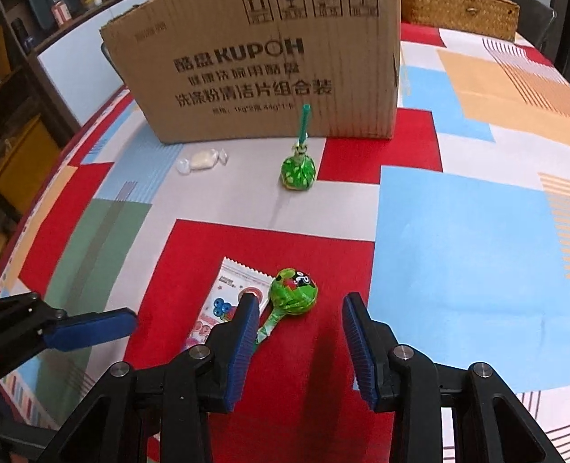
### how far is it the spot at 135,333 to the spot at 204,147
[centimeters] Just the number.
18

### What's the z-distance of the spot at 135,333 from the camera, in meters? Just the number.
0.17

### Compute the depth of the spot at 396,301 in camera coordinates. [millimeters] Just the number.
144

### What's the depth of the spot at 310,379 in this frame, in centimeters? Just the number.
13

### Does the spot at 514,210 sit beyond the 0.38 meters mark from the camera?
No

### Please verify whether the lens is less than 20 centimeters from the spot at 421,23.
No

